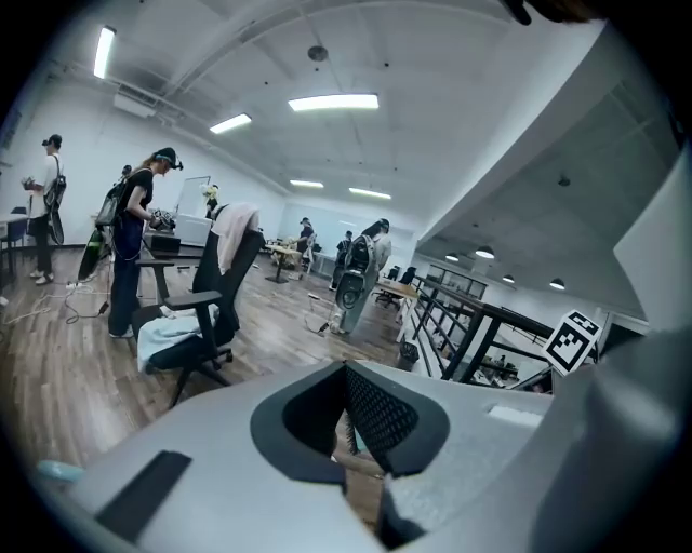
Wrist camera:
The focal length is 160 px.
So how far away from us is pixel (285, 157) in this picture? 4.66 m
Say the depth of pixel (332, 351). 1.66 m
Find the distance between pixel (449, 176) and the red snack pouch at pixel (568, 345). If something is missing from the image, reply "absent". absent
